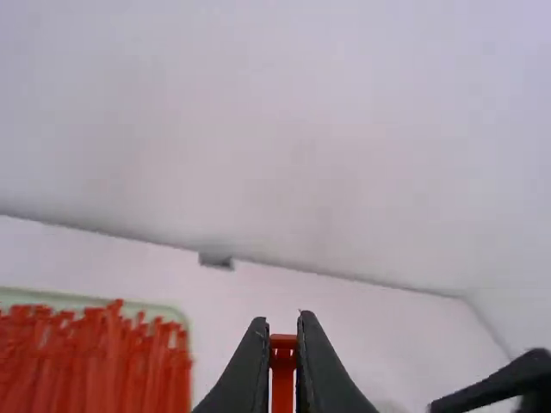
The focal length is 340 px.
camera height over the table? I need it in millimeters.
about 416 millimetres
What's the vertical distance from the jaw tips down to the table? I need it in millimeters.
about 347 millimetres
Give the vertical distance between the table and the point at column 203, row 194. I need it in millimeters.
about 117 millimetres
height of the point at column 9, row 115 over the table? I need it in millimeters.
about 154 millimetres
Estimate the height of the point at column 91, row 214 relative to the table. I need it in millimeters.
about 31 millimetres
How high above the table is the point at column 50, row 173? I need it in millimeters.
about 87 millimetres
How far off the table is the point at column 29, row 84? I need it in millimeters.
about 200 millimetres
